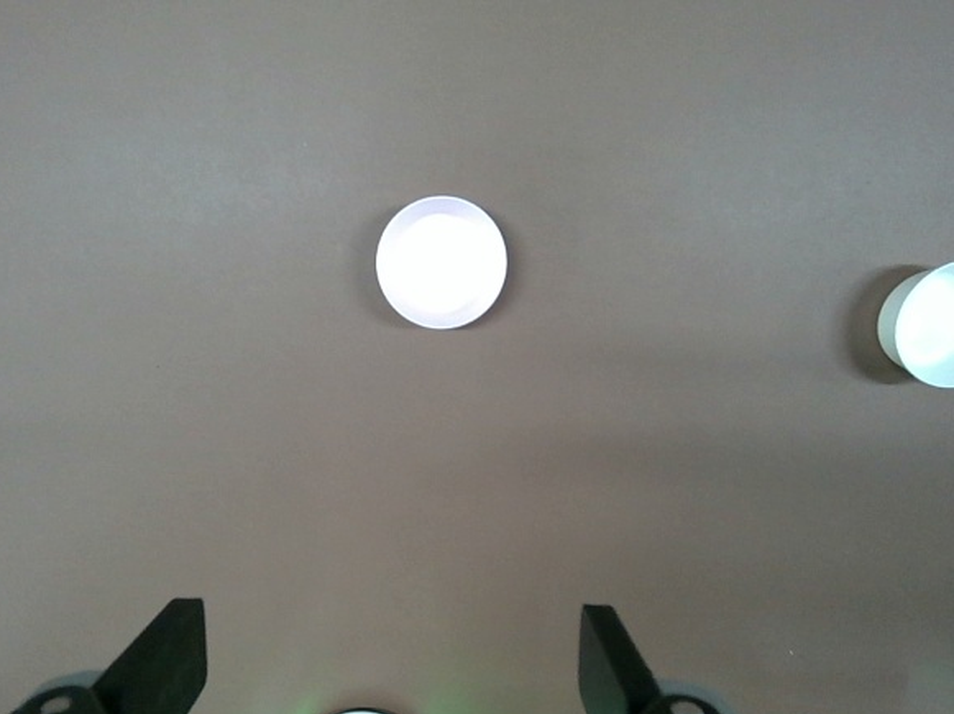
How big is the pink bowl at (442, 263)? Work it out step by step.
Actual size ≈ 12.5 cm
Edges: (441, 196), (441, 329)
Size in pixels = 329 - 196 = 133 px
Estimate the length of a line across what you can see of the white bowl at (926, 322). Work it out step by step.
Actual size ≈ 9.7 cm
Edges: (914, 274), (914, 378)
Size in pixels = 378 - 274 = 104 px
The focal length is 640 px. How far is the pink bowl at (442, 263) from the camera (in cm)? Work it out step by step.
Distance from the camera = focal length * actual size / size in pixels = 640 * 12.5 / 133 = 60.2 cm
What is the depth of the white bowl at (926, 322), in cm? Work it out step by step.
Distance from the camera = focal length * actual size / size in pixels = 640 * 9.7 / 104 = 59.7 cm
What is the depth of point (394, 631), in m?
0.723
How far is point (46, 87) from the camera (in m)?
0.602
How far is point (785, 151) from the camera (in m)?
0.596
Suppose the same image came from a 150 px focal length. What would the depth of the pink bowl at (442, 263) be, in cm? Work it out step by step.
Distance from the camera = focal length * actual size / size in pixels = 150 * 12.5 / 133 = 14.1 cm
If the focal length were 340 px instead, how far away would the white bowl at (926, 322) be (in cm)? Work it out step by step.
Distance from the camera = focal length * actual size / size in pixels = 340 * 9.7 / 104 = 31.7 cm
